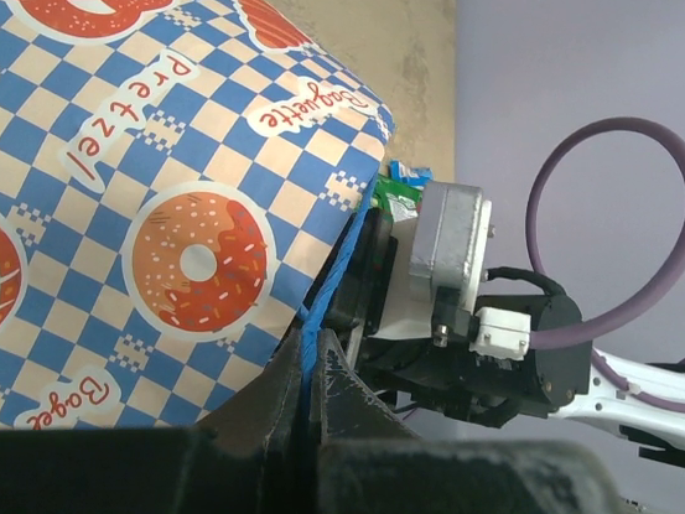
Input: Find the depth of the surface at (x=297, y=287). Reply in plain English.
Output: 0.157 m.
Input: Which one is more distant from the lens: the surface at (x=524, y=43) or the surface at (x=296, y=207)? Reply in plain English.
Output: I'd go with the surface at (x=524, y=43).
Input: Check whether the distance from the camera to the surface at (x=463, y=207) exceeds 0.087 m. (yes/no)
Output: yes
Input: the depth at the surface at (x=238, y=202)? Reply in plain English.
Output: I'd say 0.159 m.
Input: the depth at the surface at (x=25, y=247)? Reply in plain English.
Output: The surface at (x=25, y=247) sits about 0.147 m away.
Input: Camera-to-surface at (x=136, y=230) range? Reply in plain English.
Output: Depth: 0.153 m.
